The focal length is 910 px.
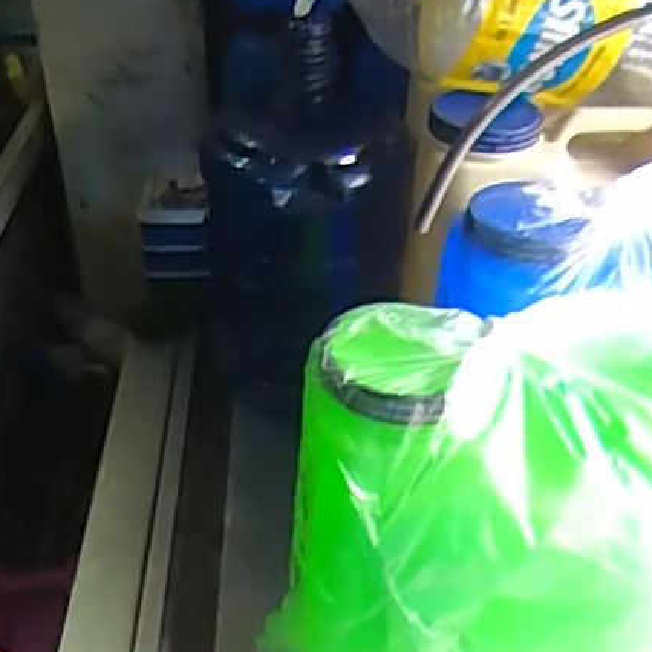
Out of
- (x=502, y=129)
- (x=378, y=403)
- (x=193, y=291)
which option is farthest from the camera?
(x=193, y=291)

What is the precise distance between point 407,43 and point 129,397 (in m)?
0.65

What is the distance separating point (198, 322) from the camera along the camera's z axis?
4.771ft

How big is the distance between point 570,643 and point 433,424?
254mm

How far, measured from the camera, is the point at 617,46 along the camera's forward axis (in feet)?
3.23

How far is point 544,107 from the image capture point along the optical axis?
1070 mm

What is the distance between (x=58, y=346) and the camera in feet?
5.09

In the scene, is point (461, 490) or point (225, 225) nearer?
point (461, 490)

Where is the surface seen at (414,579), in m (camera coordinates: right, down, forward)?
(0.064, 0.186, 0.663)

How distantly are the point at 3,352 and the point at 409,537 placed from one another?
973 mm

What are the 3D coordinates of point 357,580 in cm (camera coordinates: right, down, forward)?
(2.3, 19.5, 68.8)

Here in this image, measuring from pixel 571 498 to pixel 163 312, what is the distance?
3.059 ft

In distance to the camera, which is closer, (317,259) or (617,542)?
(617,542)

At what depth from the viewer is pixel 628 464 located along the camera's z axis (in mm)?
658

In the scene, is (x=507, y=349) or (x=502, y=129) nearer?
(x=507, y=349)

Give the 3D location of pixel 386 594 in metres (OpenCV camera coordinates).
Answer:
(0.045, 0.204, 0.686)

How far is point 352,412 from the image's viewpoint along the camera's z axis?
64.2 centimetres

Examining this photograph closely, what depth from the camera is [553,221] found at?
2.640ft

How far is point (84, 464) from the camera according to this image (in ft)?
4.72

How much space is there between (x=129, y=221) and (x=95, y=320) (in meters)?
0.23

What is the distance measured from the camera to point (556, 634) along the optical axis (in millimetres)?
737

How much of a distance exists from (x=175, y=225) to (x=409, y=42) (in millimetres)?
456

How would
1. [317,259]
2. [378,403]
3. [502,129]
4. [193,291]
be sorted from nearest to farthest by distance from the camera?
[378,403] < [502,129] < [317,259] < [193,291]
